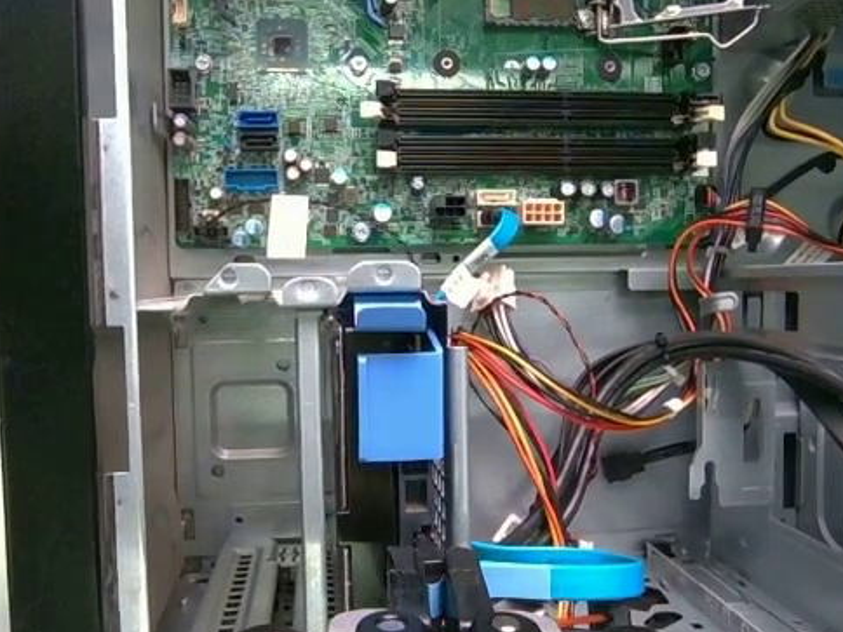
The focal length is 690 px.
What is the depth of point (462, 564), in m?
0.142
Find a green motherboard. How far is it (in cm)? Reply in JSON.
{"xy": [326, 0], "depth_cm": 29.5}
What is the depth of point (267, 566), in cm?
28.3
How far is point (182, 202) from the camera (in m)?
0.290
